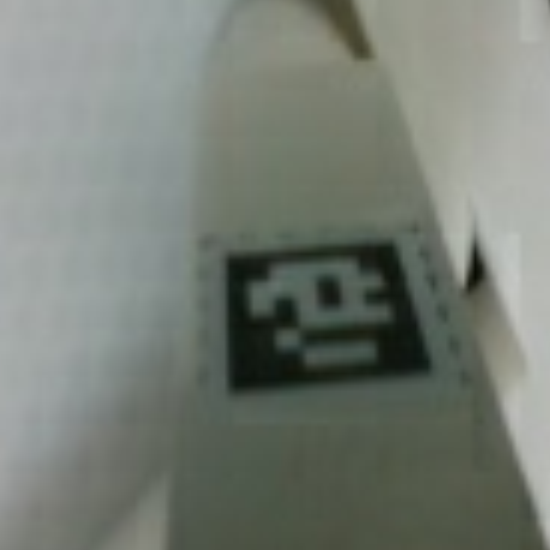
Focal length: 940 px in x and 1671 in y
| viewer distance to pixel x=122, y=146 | 7.1 inches |
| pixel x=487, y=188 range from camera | 6.2 inches |
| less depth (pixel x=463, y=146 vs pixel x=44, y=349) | pixel x=463, y=146 |
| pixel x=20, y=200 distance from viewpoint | 7.1 inches |
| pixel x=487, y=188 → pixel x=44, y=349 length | 3.4 inches |
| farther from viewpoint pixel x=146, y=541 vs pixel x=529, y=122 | pixel x=146, y=541 |
